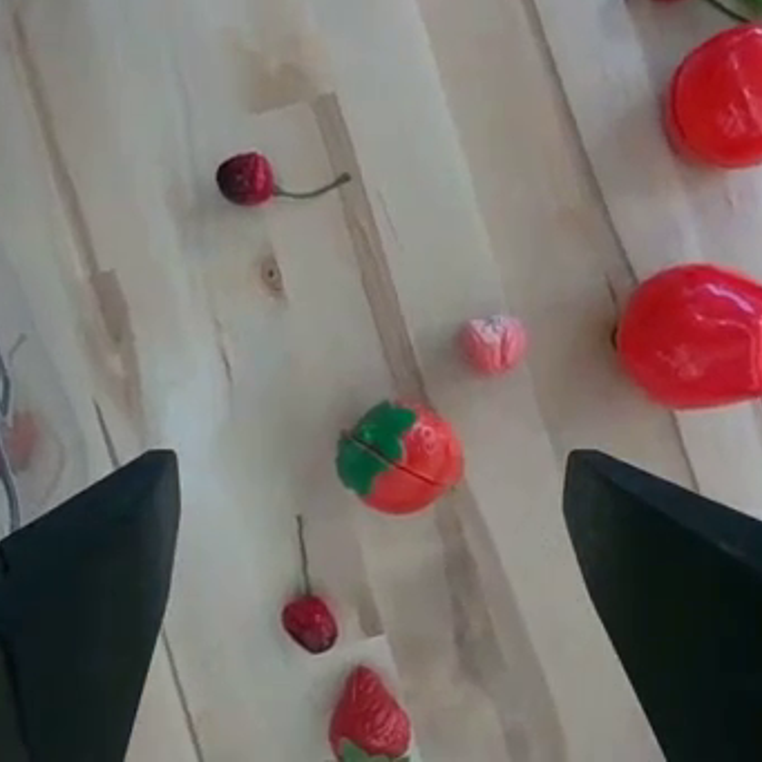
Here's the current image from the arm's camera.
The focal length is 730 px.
Edge to edge, how wide is the red-green strawberry at (398, 456)? (Unit: millimeters) No need to be exact. Spell it out.
forty-one millimetres

farther from camera: the red-green strawberry at (398, 456) or the stem at (343, 179)?
the stem

